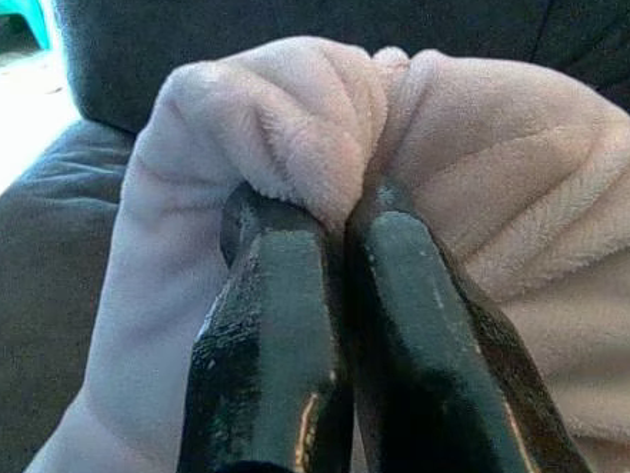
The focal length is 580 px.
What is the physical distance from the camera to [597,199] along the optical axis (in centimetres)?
10.4

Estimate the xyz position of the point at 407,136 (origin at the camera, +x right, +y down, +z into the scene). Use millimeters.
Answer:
(16, -18, 104)

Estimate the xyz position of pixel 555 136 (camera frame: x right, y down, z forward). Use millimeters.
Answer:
(42, -18, 104)

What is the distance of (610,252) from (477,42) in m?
0.53

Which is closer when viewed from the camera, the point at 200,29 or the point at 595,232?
the point at 595,232

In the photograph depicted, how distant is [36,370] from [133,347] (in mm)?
341

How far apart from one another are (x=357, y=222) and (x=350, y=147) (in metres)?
0.01

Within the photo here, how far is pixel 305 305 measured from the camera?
0.06 meters

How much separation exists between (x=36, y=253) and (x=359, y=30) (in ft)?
1.24

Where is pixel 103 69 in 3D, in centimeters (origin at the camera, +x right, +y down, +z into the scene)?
(-23.9, -18.7, 61.6)

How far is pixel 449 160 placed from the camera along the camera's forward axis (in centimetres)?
10.5

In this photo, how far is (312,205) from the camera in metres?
0.08

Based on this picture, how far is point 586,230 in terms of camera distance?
103 mm

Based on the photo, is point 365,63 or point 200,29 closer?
point 365,63

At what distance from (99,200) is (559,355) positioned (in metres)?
0.53

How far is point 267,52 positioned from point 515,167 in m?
0.05

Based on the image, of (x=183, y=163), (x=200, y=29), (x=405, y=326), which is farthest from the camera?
(x=200, y=29)

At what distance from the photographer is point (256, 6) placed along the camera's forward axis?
580 mm

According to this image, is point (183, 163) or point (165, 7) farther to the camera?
point (165, 7)

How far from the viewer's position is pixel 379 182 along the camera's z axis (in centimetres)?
9.4

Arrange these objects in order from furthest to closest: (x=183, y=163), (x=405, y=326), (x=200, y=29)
(x=200, y=29), (x=183, y=163), (x=405, y=326)

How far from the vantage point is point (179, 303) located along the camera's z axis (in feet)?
0.36

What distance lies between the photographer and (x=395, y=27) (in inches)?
22.65
